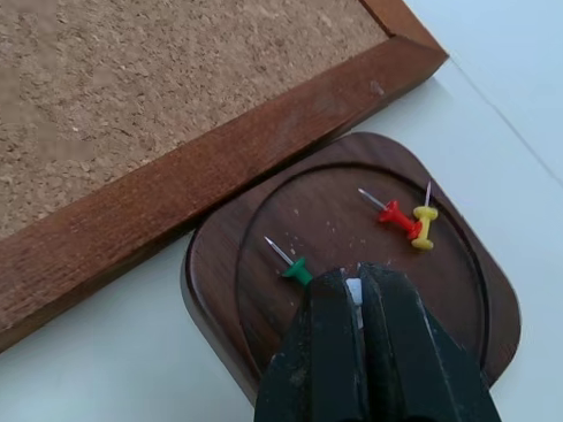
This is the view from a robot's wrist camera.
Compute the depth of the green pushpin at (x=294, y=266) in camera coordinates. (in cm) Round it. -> That's 12 centimetres.
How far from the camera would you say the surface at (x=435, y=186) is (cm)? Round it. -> About 15 centimetres from the camera.
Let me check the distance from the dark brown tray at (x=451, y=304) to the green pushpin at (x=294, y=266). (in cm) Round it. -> About 5 centimetres.
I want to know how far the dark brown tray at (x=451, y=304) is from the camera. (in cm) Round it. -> 14 centimetres or so.
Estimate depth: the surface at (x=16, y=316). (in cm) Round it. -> 10 centimetres, roughly.
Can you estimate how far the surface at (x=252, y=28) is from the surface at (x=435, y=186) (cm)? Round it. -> Just about 8 centimetres.
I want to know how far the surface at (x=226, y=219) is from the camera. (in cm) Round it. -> 12 centimetres from the camera.
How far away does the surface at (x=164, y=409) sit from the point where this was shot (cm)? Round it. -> I'd say 11 centimetres.
